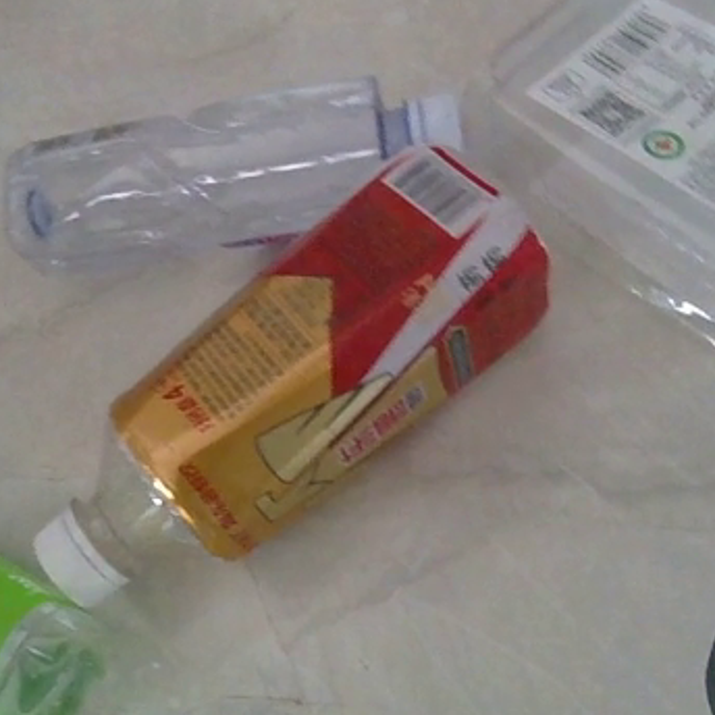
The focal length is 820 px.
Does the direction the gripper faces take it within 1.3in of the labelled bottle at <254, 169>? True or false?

True.

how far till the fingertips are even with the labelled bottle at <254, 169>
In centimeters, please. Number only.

23.6

